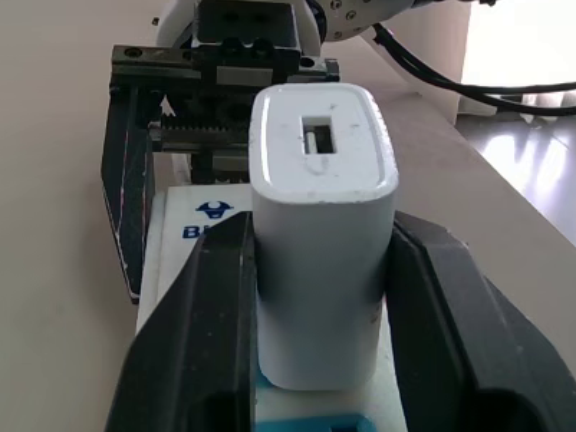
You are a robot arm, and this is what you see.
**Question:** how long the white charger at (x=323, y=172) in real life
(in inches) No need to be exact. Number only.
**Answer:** 2

